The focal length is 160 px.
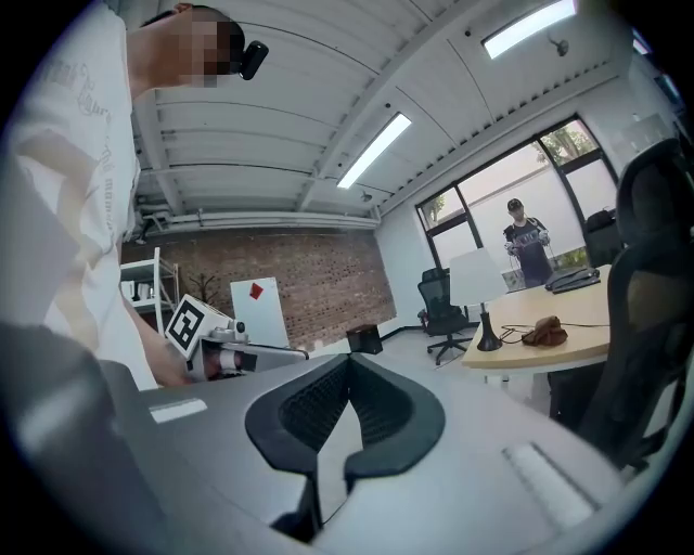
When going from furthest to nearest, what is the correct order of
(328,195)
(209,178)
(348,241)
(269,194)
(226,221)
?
(348,241) → (328,195) → (269,194) → (226,221) → (209,178)

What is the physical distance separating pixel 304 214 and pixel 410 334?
10.011 ft

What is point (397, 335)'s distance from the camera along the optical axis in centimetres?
331.1

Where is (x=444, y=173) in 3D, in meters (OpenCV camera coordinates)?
(1.678, -1.761, 2.409)

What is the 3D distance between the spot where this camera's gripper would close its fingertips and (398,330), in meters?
3.84

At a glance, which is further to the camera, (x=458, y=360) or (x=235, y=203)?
(x=235, y=203)

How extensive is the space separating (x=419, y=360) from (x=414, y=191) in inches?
114.55

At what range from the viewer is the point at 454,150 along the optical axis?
2035 millimetres

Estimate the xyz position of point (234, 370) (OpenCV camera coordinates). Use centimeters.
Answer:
(-13.6, 11.6, 15.4)

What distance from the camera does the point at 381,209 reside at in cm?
358.7

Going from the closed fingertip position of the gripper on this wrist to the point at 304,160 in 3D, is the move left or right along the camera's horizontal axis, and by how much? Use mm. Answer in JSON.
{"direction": "left", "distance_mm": 597}

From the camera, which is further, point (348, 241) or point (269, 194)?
point (348, 241)

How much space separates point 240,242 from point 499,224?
417.6 centimetres

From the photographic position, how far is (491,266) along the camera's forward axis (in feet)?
1.43

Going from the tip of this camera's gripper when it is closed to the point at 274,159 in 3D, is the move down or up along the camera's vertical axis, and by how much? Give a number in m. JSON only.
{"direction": "up", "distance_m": 1.482}

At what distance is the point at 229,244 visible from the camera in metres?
2.18

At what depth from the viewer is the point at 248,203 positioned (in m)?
2.32

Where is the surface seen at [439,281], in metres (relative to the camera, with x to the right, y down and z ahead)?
(1.264, 0.118, 2.124)

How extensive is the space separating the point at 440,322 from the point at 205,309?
7.509 feet

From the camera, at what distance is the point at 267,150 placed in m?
1.54

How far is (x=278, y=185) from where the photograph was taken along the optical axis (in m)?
2.19

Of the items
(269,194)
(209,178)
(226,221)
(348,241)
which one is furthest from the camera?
(348,241)

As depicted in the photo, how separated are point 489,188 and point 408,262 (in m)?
2.09

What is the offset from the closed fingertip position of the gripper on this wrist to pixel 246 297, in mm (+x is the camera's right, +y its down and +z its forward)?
(-1137, 222, 1528)

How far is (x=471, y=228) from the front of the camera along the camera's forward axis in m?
2.42

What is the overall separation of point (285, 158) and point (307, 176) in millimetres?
417
